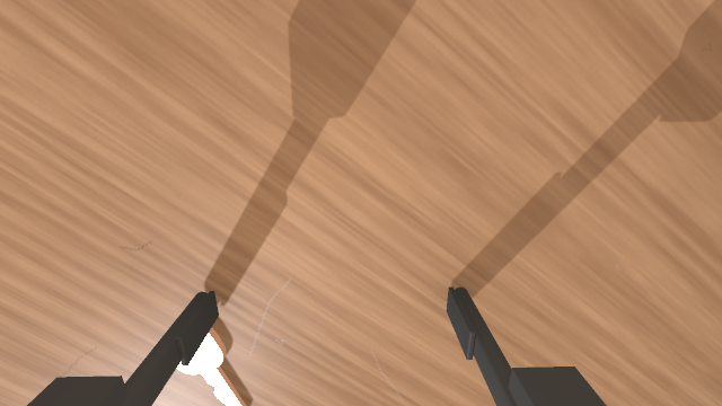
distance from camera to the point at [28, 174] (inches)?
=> 4.2 in
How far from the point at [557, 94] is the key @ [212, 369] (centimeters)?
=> 16.2 cm
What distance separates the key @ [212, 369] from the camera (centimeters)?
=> 12.8 cm
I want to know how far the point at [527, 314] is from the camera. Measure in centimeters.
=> 12.4 cm
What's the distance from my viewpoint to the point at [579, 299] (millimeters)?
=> 122 mm
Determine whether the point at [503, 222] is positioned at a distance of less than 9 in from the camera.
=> yes
